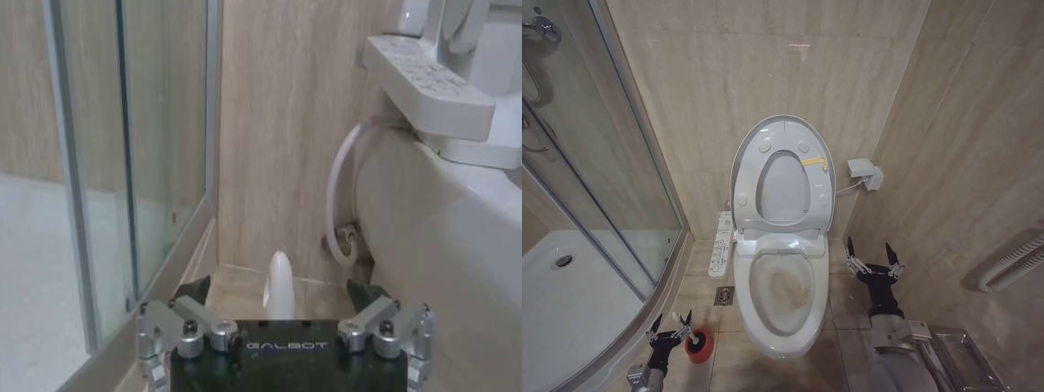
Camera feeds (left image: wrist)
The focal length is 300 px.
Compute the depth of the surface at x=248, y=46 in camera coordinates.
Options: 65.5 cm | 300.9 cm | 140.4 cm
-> 65.5 cm
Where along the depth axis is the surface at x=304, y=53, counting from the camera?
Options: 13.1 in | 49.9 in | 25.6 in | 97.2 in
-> 25.6 in
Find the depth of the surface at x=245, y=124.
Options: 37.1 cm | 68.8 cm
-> 68.8 cm
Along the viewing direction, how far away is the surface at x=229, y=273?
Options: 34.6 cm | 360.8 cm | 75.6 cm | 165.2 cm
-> 75.6 cm
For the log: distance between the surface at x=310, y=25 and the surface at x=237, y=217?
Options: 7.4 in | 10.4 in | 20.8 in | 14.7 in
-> 14.7 in
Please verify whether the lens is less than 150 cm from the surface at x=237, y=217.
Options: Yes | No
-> Yes
